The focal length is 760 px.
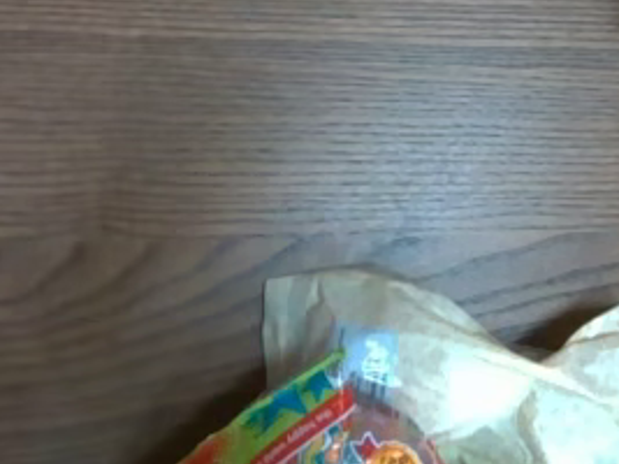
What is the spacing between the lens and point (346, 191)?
0.36 metres

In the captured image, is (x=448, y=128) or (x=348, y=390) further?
(x=448, y=128)

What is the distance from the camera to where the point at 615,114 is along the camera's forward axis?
36.7 cm

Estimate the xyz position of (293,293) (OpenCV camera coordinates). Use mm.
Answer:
(-6, 28, 346)

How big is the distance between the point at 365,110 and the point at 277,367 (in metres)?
0.13

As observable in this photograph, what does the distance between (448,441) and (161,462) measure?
131 mm

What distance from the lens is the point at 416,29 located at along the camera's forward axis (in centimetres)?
36.6

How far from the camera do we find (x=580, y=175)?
36.6 centimetres

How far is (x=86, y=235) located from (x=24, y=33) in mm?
89

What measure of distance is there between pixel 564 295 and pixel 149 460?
21.2cm

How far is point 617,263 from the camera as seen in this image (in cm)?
36.5

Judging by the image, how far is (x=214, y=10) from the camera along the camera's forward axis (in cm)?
36.4

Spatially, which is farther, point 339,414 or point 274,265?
point 274,265

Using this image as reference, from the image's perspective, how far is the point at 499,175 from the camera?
1.197 ft

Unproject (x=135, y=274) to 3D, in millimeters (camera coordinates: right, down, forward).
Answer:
(-75, 20, 360)

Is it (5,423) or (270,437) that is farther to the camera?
(5,423)

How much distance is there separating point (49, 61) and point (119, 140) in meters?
0.04

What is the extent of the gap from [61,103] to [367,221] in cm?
14.1

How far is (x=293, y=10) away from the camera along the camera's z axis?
36.5 centimetres

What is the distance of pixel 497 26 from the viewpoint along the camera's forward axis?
1.204 ft

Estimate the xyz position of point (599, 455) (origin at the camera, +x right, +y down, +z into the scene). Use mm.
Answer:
(129, 100, 315)
